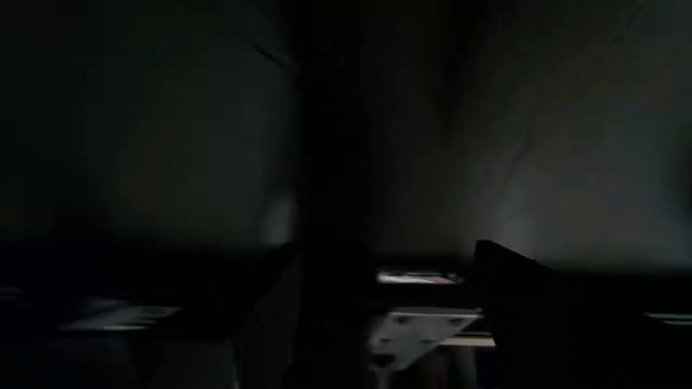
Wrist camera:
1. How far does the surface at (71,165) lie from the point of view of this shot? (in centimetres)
12.2 cm
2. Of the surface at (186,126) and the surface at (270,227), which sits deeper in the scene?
The surface at (270,227)
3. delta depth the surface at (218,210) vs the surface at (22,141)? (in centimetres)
3.3 cm
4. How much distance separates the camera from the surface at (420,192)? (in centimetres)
13.5 cm
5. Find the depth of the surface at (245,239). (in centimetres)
16.5 cm
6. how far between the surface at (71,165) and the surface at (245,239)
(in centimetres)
7.2 cm
